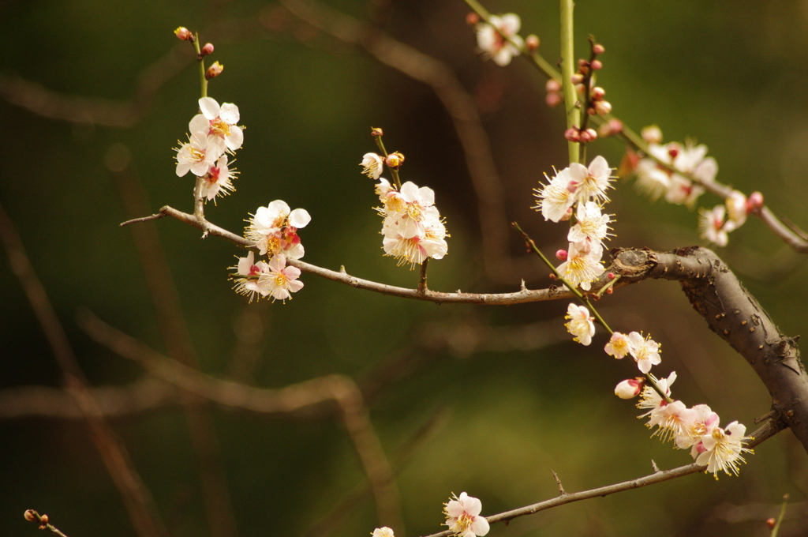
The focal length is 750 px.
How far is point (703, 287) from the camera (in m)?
0.28
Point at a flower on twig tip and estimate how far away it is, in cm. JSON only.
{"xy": [218, 124], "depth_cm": 28.5}
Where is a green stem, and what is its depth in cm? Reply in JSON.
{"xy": [201, 65], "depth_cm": 27.7}
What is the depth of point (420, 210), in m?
0.27
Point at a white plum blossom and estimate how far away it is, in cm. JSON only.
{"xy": [278, 230], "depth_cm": 26.8}
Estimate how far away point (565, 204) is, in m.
0.27
